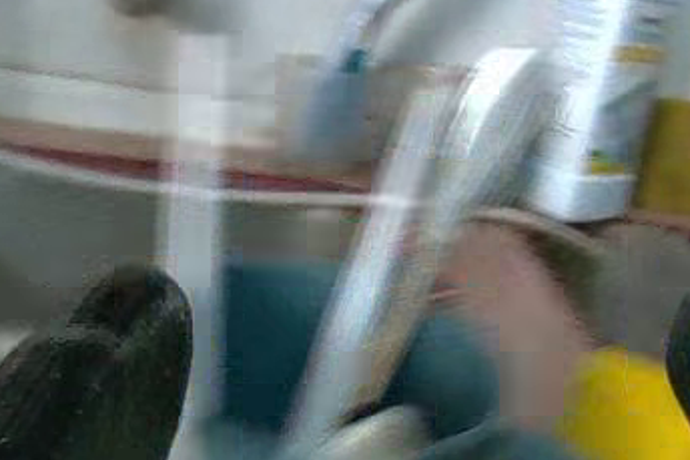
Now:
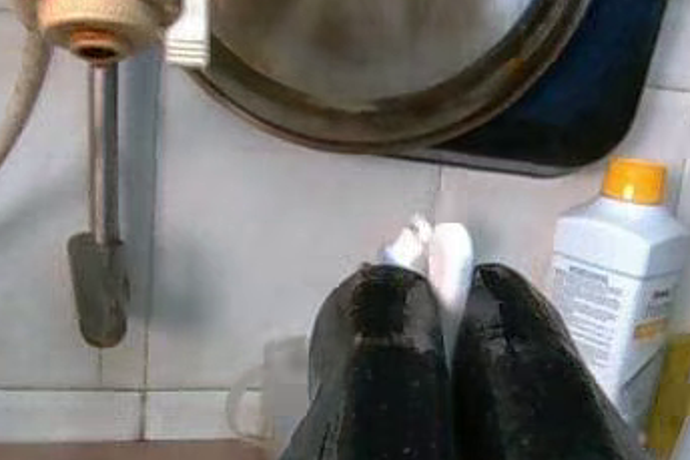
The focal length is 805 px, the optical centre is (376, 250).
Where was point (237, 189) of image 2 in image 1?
out of view
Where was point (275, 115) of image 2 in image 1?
out of view
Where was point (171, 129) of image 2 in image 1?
out of view
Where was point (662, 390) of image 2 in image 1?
[661, 148]
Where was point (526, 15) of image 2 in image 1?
out of view
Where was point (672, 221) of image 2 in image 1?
out of view
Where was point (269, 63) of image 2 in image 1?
out of view
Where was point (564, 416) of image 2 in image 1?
on the gripper
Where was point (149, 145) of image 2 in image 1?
out of view
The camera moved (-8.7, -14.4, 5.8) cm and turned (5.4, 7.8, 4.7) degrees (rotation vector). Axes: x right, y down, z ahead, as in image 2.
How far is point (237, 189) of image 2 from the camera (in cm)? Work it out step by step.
In image 1: out of view, so can't triangulate
Depth ≈ 52.2 cm
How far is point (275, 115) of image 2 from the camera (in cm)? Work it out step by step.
In image 1: out of view, so can't triangulate
Depth ≈ 47.4 cm
